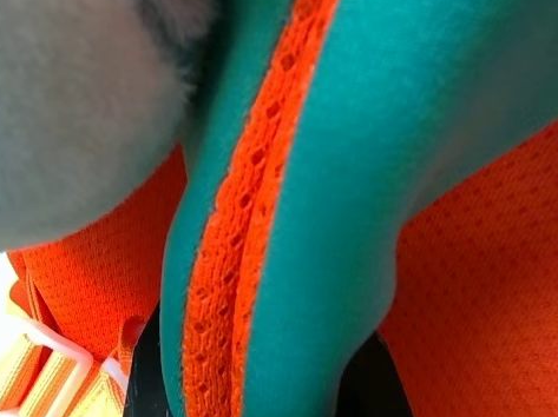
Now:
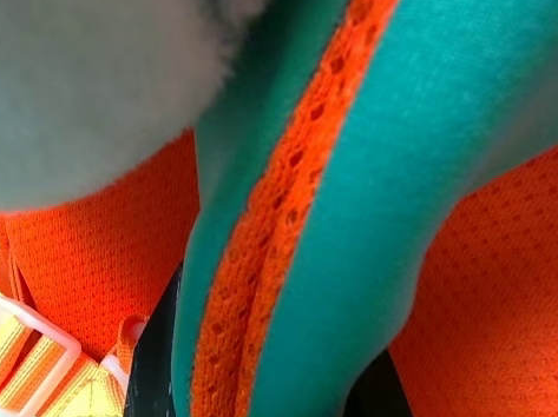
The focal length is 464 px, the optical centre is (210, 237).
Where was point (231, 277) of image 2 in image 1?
moved
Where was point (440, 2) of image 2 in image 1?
moved
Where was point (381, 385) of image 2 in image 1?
on the gripper
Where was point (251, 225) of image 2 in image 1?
moved
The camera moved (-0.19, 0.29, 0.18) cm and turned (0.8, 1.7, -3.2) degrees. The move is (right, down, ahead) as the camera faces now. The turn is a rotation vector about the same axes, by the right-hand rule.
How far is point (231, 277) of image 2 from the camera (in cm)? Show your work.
In image 1: it moved, so can't triangulate
Estimated depth ≈ 6.5 cm
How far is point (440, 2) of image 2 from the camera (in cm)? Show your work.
In image 1: it moved, so can't triangulate
Estimated depth ≈ 4.5 cm
